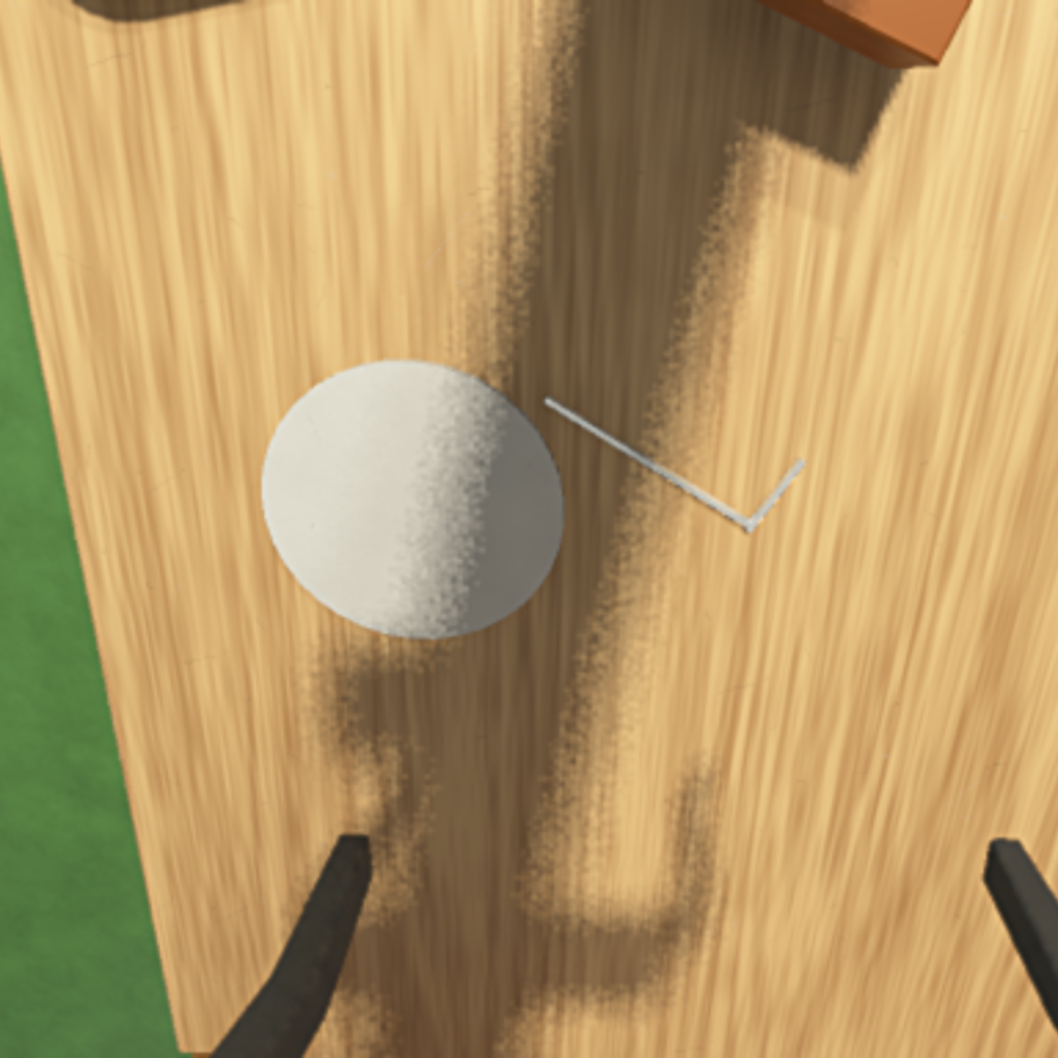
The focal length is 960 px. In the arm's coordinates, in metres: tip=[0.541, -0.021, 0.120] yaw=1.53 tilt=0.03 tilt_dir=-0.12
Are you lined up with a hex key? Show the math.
Hex key: pixel (673, 478)
Going straight down, the gripper lands at: (651, 466)
Error right in the image ≈ 0.008 m
Error up in the image ≈ -0.005 m
Image right, in the arm's axes = (cos(yaw), sin(yaw)) = (cos(1.53), sin(1.53)) = (0.041, 0.999)
Image up, in the arm's axes = (-sin(yaw), cos(yaw)) = (-0.999, 0.041)
Move = error right × image right + error up × image up = 0.008 × (0.041, 0.999) + (-0.005) × (-0.999, 0.041) = (0.005, 0.008) m
Target = tip + move = (0.541, -0.021) + (0.005, 0.008) = (0.546, -0.013) m
Distance to move = √(0.005² + 0.008²) = 0.009 m
Lined up (within 0.02 m)? 0.009 < 0.02, so yes
